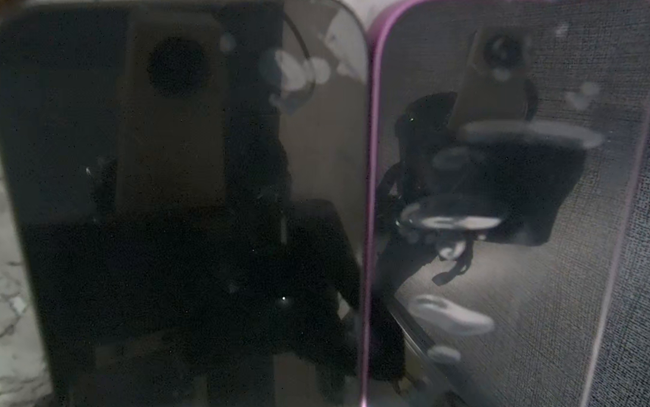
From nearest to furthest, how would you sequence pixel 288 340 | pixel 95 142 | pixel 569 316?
pixel 95 142 < pixel 288 340 < pixel 569 316

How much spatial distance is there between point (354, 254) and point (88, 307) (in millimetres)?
58

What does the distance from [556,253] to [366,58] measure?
2.78 inches

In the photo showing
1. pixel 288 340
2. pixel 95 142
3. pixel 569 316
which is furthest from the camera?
pixel 569 316

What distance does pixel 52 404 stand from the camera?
0.260 feet

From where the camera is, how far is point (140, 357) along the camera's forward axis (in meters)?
0.08

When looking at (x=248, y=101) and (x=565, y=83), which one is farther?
(x=565, y=83)

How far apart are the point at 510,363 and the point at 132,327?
0.10 metres

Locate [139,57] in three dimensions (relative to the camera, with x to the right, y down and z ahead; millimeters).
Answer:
(-33, -24, 66)

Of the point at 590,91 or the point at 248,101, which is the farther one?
the point at 590,91

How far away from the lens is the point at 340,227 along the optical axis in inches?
3.55

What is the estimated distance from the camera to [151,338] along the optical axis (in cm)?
8.1

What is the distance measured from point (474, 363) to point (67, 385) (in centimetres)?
10.0

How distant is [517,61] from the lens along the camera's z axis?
94 mm

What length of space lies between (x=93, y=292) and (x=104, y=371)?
0.68 inches

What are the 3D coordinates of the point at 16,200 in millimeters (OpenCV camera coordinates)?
(-57, 0, 64)

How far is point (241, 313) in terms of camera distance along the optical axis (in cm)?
8.7

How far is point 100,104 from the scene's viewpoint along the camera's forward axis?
6.5 centimetres

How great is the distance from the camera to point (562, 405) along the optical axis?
13.5 centimetres

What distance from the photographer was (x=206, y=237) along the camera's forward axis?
7.9cm

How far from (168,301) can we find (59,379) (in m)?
0.03

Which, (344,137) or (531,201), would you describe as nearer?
(344,137)

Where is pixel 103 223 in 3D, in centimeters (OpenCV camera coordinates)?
(-4.3, 0.4, 7.1)
